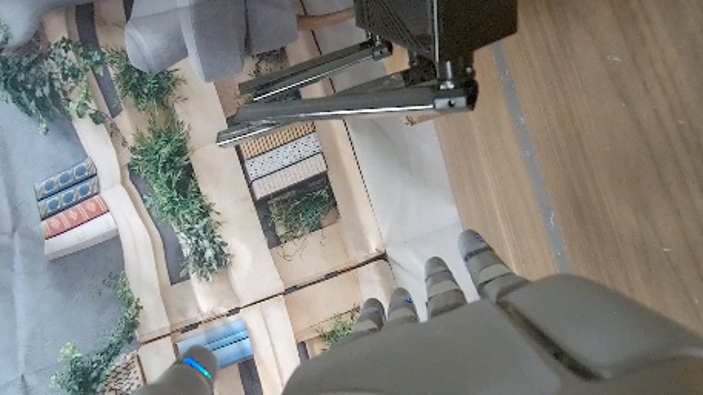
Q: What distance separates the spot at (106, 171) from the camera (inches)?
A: It's about 23.4in away.
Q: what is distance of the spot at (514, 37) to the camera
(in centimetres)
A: It's roughly 25.3cm from the lens.
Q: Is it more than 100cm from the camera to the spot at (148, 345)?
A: no
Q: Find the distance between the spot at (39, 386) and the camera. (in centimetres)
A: The depth is 52.2cm.
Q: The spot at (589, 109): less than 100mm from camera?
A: no
